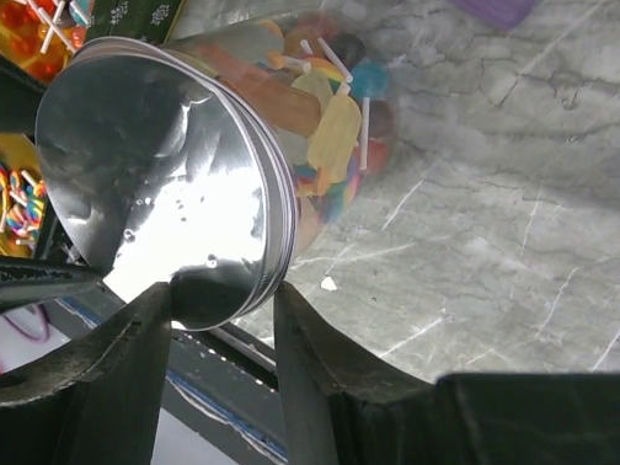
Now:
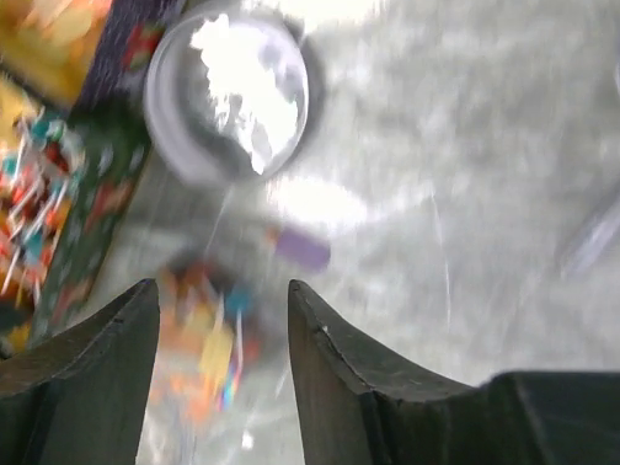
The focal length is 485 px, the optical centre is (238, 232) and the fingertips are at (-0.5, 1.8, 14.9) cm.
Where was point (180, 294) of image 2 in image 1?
[288, 47]
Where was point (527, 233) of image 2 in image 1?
out of view
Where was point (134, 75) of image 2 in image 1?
out of view
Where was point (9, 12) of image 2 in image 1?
out of view
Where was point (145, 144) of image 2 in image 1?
out of view
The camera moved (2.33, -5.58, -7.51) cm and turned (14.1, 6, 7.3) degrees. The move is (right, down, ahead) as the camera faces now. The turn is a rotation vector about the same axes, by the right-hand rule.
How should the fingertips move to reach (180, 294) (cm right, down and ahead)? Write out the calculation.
Match in image 1: (288, 47)
Lens distortion: small
With the camera's turn undone = (288, 47) rotated by (-14.1, -6, -7.3) degrees = (220, 173)
Parallax in y = 173 − 294 = -121 px
Pixels from centre = 173 − 232 = -59 px
Depth = (focal length × move down − pixels from centre × move ahead) / parallax = (485 × (-5.58) − (-59) × (-7.51)) / (-121) = (-2706.3 − 443.09) / (-121) = -3149.39 / (-121) = 26.0 cm
Right of the camera = (x − centre x) × depth / focal length = (180 − 238) × 26.0 / 485 = -3.1 cm
Down from the camera = (y − centre y) × depth / focal length = (294 − 232) × 26.0 / 485 = 3.3 cm
From the fingertips = (right, down, depth) − fingertips = (-3.1, 3.3, 26.0) − (-0.5, 1.8, 14.9) = (-2.6, 1.5, 11.1) cm
If I closed now, would that point be between the fingertips? no
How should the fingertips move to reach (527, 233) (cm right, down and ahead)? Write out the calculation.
Match in image 1: out of view, so can't triangulate
Estimated depth ≈ 20.4 cm
Right of the camera ≈ 12.3 cm
Down from the camera ≈ 0.0 cm
From the fingertips = (right, down, depth) − fingertips = (12.3, 0.0, 20.4) − (-0.5, 1.8, 14.9) = (12.8, -1.8, 5.5) cm
If I closed now, would that point be between the fingertips? no
